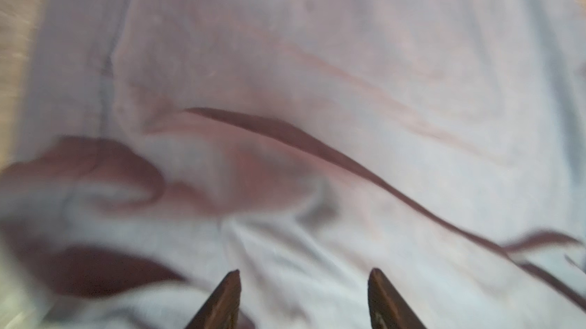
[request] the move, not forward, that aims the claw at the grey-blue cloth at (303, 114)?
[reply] right: 0.001 m, up: 0.038 m
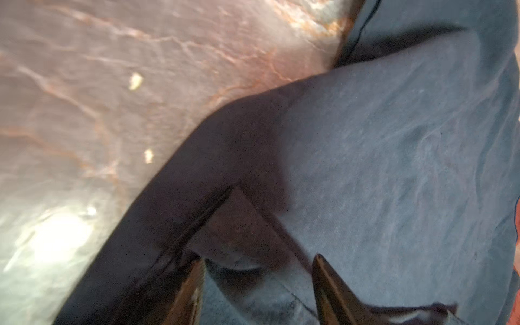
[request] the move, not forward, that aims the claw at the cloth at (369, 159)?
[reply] right: 0.077 m, up: 0.033 m
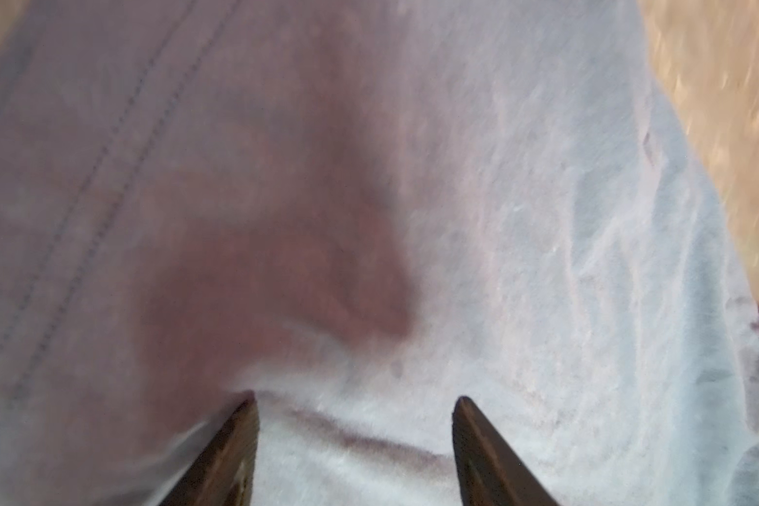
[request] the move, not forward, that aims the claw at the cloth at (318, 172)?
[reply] left: 0.010 m, up: 0.059 m
